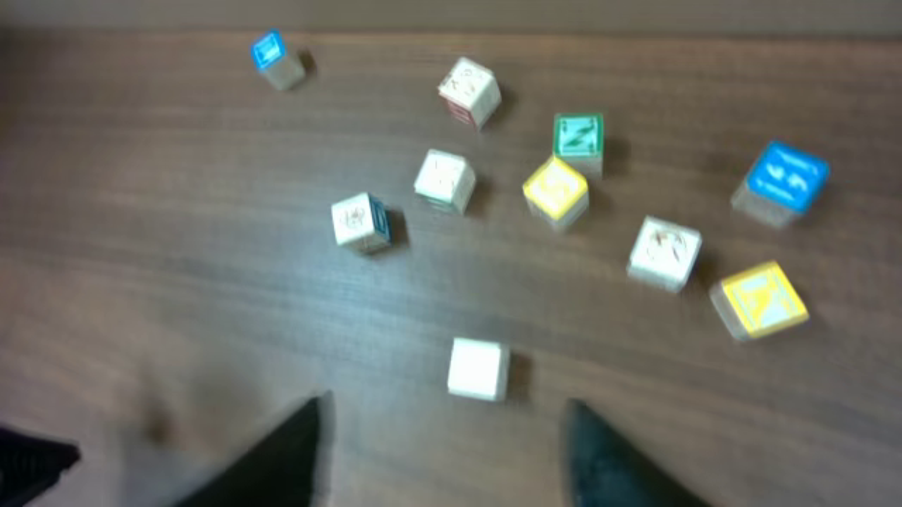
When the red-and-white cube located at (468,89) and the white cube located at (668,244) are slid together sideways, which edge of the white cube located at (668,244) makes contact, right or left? left
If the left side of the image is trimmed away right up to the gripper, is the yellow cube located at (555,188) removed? no
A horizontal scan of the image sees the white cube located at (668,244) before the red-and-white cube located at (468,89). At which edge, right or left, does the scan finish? left
